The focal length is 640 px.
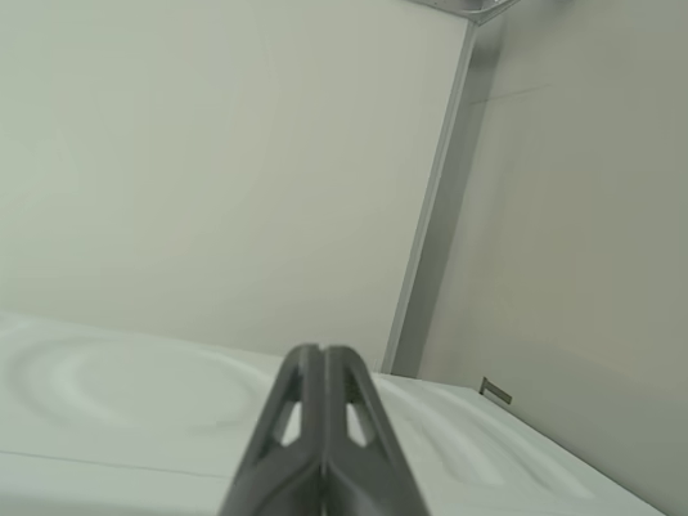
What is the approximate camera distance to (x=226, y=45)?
2.941 ft

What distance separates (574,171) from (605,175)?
0.199 feet

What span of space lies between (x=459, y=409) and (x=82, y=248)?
1.804ft

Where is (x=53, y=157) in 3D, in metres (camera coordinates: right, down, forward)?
(-0.395, -0.137, 0.847)

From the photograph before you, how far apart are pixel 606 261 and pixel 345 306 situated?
16.26 inches

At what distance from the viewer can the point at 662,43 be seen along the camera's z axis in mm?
695

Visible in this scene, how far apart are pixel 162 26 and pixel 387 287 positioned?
499 millimetres

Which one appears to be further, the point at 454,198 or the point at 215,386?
the point at 454,198

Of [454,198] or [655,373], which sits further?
[454,198]

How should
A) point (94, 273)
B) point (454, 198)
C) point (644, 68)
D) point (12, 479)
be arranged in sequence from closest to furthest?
point (12, 479)
point (644, 68)
point (94, 273)
point (454, 198)

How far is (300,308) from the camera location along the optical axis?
0.979 m

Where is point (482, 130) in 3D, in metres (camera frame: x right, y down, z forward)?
(0.214, -0.199, 1.038)

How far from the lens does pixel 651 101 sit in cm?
69.0

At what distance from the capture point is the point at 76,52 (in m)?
0.840

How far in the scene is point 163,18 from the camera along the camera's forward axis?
868mm

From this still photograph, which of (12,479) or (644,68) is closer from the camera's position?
(12,479)

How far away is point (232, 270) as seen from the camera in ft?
3.083

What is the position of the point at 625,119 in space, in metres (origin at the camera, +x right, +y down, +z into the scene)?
(0.301, -0.149, 0.723)

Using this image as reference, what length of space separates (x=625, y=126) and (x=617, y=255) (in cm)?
14.4

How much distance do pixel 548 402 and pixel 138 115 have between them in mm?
643

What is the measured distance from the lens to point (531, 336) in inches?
31.27

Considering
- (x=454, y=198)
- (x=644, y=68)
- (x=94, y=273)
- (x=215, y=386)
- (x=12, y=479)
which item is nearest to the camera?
(x=12, y=479)

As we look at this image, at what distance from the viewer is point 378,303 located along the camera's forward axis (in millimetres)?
1016
